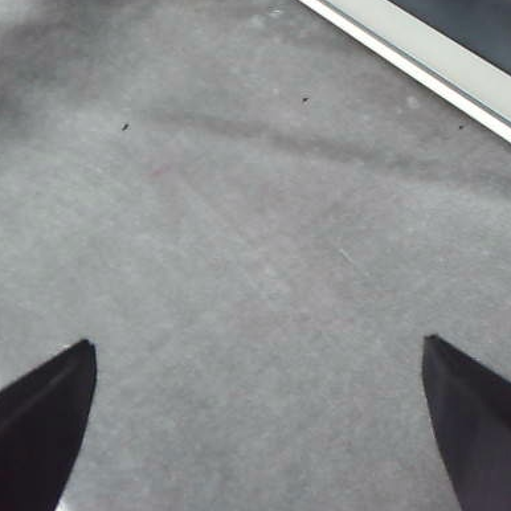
What depth does the camera see the oven located at 460,72 at? Answer: 33.3 cm
hmm, the oven located at 460,72... left of my hand or right? Answer: right
Up-down offset from the TCP line to the oven located at 460,72, per the wrist camera? Answer: up 2.5 cm
